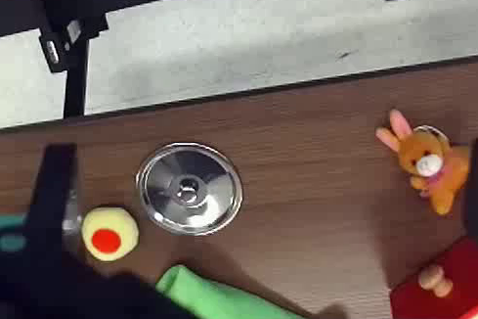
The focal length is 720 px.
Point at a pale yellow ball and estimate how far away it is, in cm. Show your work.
Location: (111, 229)
Endpoints: (109, 208), (109, 261)
Apparent size = 261 − 208 = 53 px
Physical size ≈ 5.1 cm
Depth = focal length × physical size ÷ apparent size = 720 × 5.1 ÷ 53 = 69.3 cm
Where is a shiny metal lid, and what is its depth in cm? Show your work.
Location: (190, 189)
Endpoints: (138, 189), (242, 189)
Apparent size = 242 − 138 = 104 px
Physical size ≈ 9.7 cm
Depth = focal length × physical size ÷ apparent size = 720 × 9.7 ÷ 104 = 67.2 cm
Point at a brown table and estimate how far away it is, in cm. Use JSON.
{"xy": [311, 175], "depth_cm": 64.1}
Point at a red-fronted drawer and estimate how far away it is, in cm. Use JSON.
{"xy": [463, 274], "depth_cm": 59.2}
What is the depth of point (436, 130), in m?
0.603
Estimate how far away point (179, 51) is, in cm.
138.7
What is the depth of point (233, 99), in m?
0.629
